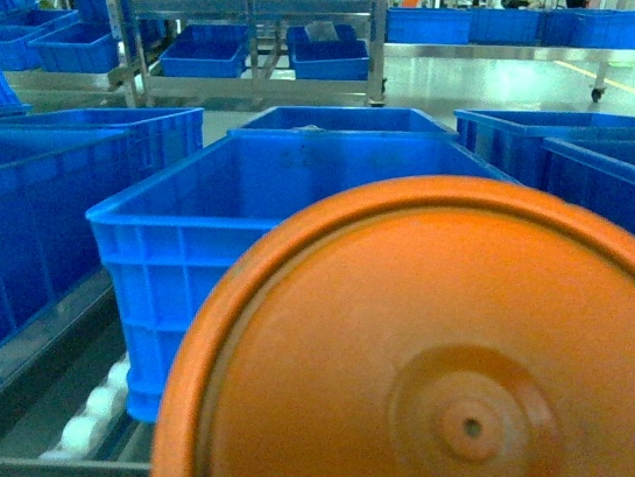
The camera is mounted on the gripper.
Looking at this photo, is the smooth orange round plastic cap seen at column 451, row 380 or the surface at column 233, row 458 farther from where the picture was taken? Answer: the smooth orange round plastic cap seen at column 451, row 380
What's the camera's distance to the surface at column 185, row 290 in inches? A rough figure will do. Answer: roughly 12 inches
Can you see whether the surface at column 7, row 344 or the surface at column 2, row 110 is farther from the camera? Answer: the surface at column 2, row 110
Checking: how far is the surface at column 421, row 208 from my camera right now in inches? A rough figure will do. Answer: roughly 6 inches
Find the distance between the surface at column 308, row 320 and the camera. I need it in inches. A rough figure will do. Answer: roughly 6 inches
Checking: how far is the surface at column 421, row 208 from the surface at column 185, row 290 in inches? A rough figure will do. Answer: roughly 8 inches
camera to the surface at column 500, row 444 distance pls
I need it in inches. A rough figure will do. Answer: roughly 5 inches
